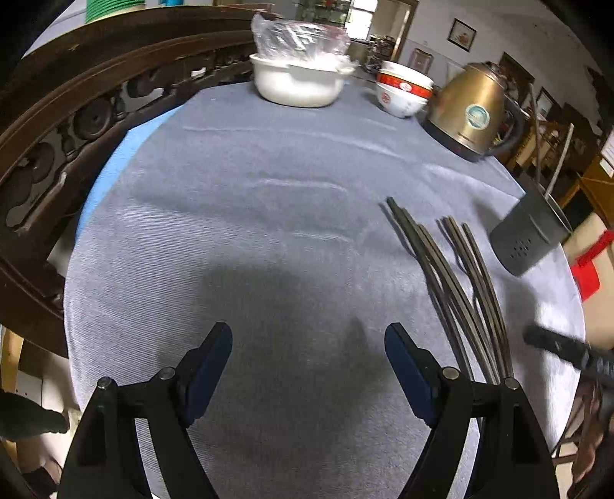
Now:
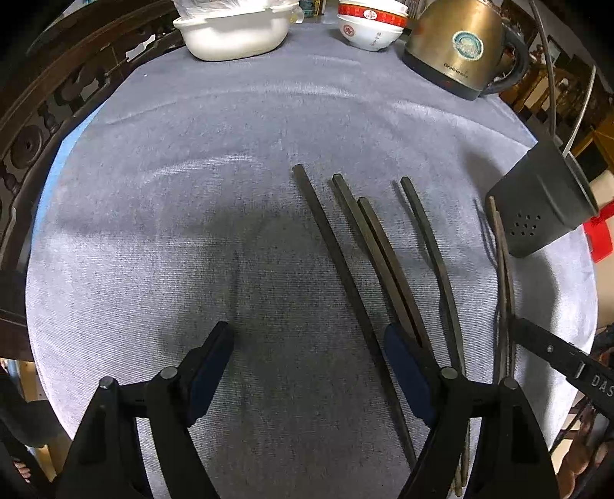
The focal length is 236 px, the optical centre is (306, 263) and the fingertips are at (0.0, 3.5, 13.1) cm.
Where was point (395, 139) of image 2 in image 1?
[430, 191]
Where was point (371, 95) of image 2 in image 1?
[409, 156]
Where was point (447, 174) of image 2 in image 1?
[465, 218]
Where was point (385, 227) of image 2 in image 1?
[435, 247]
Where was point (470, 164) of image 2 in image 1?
[479, 212]
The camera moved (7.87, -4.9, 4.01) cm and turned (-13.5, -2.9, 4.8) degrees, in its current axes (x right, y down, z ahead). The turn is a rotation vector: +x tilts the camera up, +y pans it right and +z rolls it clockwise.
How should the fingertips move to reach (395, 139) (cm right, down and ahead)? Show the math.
Same point in image 1: (430, 191)
Lens distortion: too large to triangulate
Depth ≈ 18.2 cm
Right of the camera ≈ 8.1 cm
Down from the camera ≈ -11.2 cm
From the fingertips = (right, down, depth) − fingertips = (8.1, -11.2, 18.2) − (0.0, 3.5, 13.1) = (8.1, -14.7, 5.1) cm
If I closed now, would that point be between the fingertips? no
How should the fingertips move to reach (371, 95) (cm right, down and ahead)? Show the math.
Same point in image 1: (409, 156)
Lens distortion: too large to triangulate
Depth ≈ 20.7 cm
Right of the camera ≈ 7.3 cm
Down from the camera ≈ -18.7 cm
From the fingertips = (right, down, depth) − fingertips = (7.3, -18.7, 20.7) − (0.0, 3.5, 13.1) = (7.3, -22.2, 7.6) cm
If I closed now, would that point be between the fingertips? no
